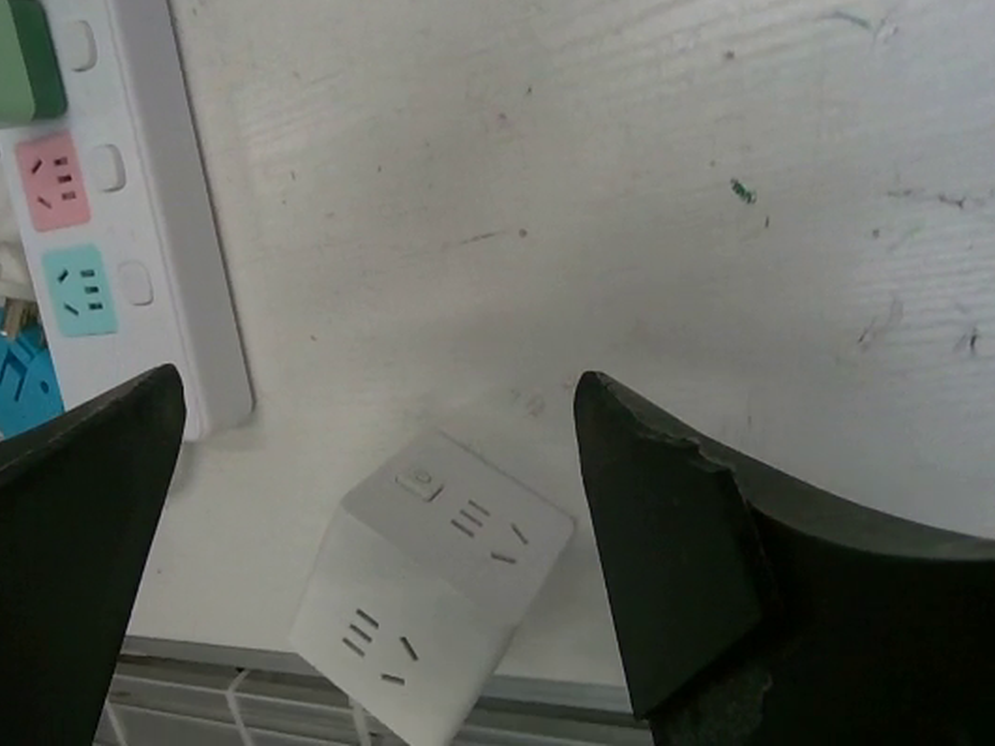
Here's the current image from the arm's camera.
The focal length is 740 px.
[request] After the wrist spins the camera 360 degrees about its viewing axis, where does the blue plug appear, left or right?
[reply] left
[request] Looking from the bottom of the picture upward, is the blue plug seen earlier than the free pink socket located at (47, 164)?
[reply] yes
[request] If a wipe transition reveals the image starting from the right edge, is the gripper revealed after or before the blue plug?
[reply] before
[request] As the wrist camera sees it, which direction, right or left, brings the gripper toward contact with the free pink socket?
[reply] left
